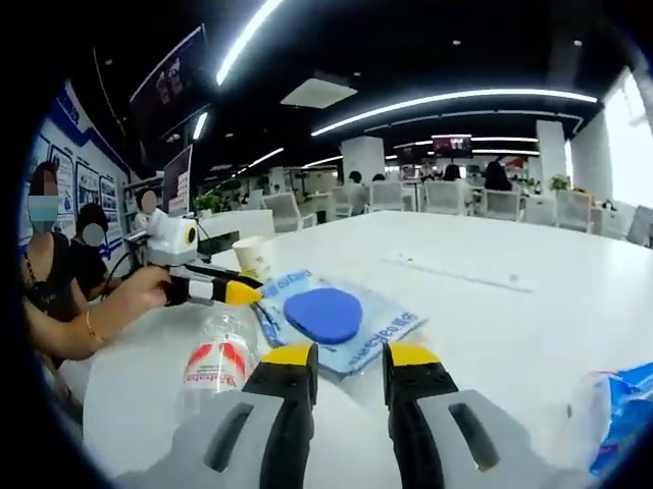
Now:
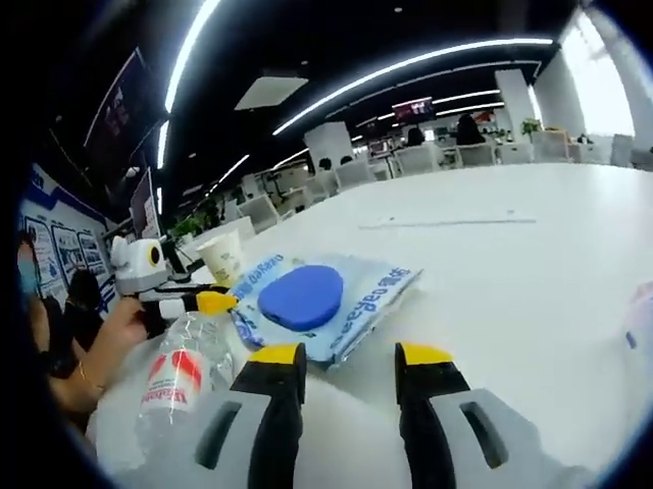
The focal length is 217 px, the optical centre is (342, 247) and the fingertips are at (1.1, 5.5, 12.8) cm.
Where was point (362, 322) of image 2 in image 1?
[377, 350]
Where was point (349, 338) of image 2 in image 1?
[365, 360]
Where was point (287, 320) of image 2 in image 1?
[310, 331]
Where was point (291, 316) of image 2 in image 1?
[314, 329]
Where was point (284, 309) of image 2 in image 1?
[308, 321]
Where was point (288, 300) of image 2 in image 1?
[313, 314]
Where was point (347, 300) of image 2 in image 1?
[366, 330]
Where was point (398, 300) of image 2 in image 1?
[405, 338]
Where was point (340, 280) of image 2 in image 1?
[360, 310]
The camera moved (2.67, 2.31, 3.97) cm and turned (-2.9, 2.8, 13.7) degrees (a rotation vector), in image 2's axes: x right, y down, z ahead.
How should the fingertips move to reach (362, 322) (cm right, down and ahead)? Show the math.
Match in image 1: (377, 350)
Lens distortion: too large to triangulate
Depth ≈ 13.6 cm
Right of the camera ≈ 1.3 cm
Down from the camera ≈ 4.9 cm
Offset = (right, down, depth) − fingertips = (1.3, 4.9, 13.6) − (1.1, 5.5, 12.8) = (0.2, -0.6, 0.8) cm
Is that point where the fingertips would close? maybe
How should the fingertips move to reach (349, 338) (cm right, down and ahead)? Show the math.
Match in image 1: (365, 360)
Lens distortion: too large to triangulate
Depth ≈ 12.7 cm
Right of the camera ≈ 0.4 cm
Down from the camera ≈ 5.7 cm
Offset = (right, down, depth) − fingertips = (0.4, 5.7, 12.7) − (1.1, 5.5, 12.8) = (-0.7, 0.2, -0.1) cm
Is that point where the fingertips would close? yes
